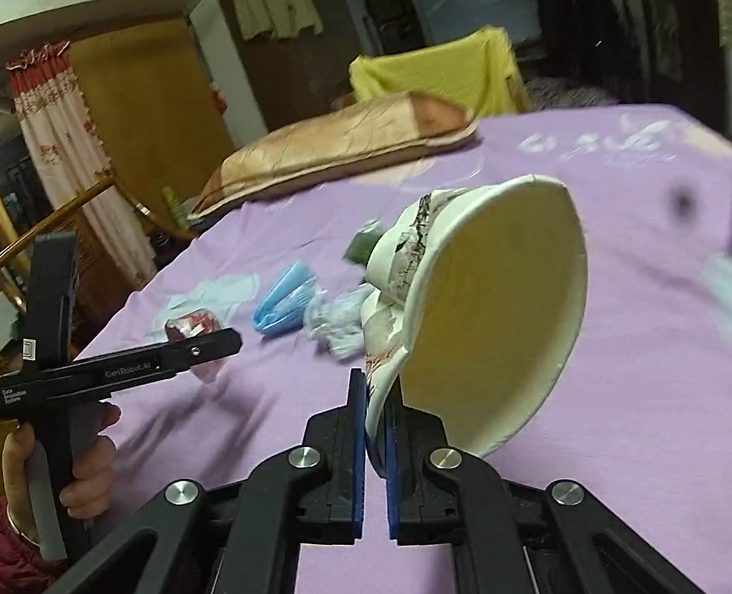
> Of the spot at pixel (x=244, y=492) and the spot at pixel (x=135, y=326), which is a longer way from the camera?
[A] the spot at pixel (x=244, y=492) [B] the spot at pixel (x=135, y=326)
[B]
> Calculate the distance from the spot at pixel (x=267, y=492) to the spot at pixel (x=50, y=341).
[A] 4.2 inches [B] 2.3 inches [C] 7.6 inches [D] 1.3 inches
[C]
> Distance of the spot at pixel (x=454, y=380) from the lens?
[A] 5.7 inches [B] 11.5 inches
[A]
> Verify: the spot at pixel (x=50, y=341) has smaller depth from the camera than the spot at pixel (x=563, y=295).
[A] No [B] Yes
[A]
